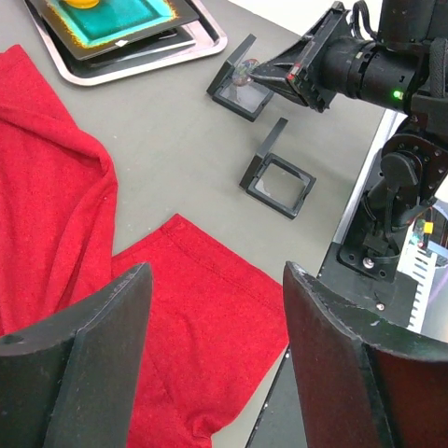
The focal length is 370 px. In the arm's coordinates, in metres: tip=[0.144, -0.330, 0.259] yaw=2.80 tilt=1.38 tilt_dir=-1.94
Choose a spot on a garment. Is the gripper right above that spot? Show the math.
Garment: at (14, 196)
Where the gripper would land: (181, 360)
Error right in the image ≈ -0.196 m
Error up in the image ≈ 0.165 m
Image right, in the arm's axes = (cos(yaw), sin(yaw)) = (cos(2.80), sin(2.80)) = (-0.942, 0.335)
Image up, in the arm's axes = (-sin(yaw), cos(yaw)) = (-0.335, -0.942)
Move = error right × image right + error up × image up = -0.196 × (-0.942, 0.335) + 0.165 × (-0.335, -0.942) = (0.129, -0.221) m
New position = tip + move = (0.144, -0.330) + (0.129, -0.221) = (0.273, -0.551) m
Distance to move = √(0.129² + (-0.221)²) = 0.256 m
Lined up (within 0.02 m)? 0.256 ≥ 0.02, so no
